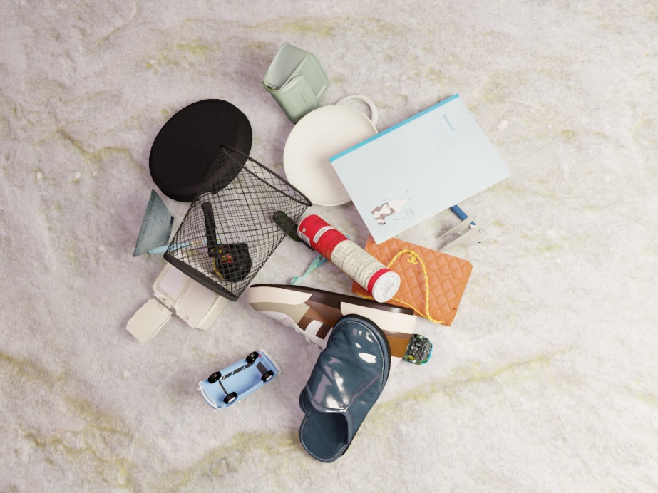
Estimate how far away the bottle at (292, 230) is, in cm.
117.8
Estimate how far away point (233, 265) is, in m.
1.180
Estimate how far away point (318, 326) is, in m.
0.999
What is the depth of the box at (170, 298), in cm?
121.5
